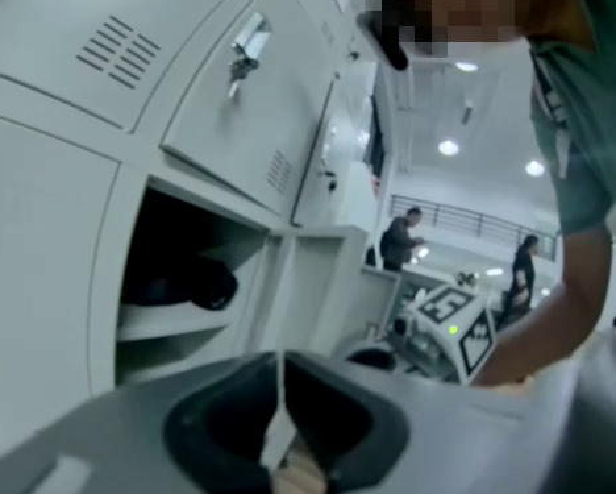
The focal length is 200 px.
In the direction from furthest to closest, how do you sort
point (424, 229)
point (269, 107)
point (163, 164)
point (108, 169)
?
point (424, 229) > point (269, 107) > point (163, 164) > point (108, 169)

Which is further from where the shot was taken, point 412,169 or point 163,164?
point 412,169

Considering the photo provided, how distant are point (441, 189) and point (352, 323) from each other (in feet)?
23.40

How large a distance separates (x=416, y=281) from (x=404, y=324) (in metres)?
1.40

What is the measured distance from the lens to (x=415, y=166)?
6.30m

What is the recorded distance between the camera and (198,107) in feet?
0.57

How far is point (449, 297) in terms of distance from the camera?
0.20 meters

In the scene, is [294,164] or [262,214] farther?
[294,164]

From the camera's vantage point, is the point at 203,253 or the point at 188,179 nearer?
the point at 188,179

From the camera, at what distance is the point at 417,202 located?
20.323 ft

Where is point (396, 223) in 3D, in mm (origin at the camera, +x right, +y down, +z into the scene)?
(1118, -300, 2442)

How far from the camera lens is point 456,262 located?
5.65 meters

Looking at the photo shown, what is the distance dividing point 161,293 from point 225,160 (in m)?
0.27

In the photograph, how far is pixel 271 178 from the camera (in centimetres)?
33.0

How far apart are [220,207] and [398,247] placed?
2.45 metres

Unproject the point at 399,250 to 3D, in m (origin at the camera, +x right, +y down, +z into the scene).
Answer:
(1.116, 0.042, 2.364)

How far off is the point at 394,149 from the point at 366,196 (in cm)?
589.5

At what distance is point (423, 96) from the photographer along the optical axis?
12.375ft

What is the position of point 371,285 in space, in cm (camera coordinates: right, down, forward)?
(18.3, 10.7, 55.6)

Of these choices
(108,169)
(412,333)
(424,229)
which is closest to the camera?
(108,169)

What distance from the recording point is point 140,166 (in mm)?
147

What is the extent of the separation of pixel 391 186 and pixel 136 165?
734.1cm

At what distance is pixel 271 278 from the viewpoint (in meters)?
0.37
